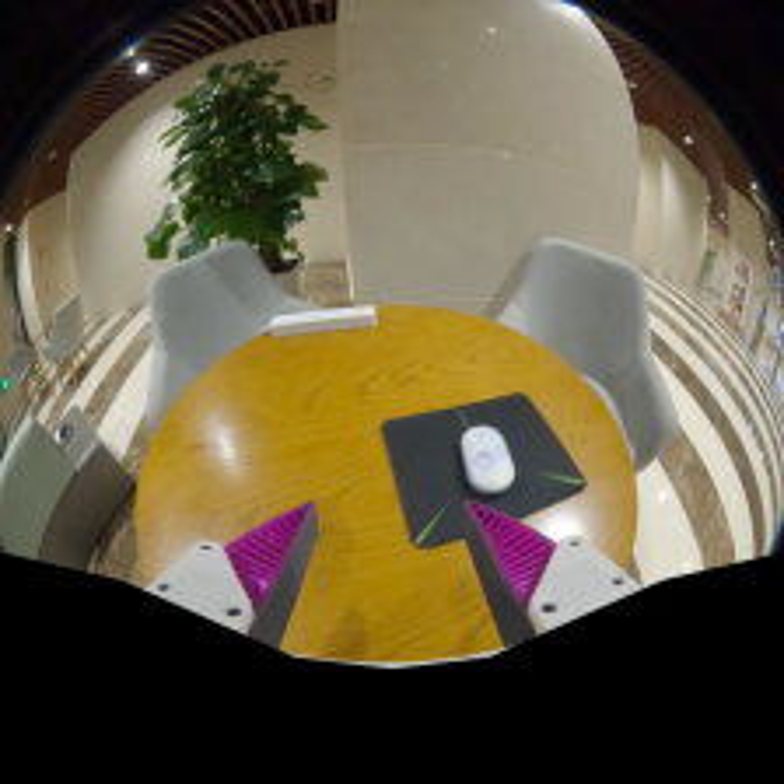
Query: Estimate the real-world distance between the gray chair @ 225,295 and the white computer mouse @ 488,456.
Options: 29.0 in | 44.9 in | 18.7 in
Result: 44.9 in
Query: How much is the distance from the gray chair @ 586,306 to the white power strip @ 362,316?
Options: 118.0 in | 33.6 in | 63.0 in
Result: 33.6 in
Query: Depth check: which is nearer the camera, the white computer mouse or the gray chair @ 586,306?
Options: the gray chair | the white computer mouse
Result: the white computer mouse
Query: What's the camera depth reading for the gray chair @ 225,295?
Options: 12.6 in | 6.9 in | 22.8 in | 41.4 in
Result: 41.4 in
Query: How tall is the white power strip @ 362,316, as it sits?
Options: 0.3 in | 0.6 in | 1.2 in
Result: 1.2 in
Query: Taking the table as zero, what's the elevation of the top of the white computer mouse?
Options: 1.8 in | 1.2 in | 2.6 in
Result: 1.2 in
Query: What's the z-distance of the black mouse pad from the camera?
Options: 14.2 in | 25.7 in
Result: 14.2 in
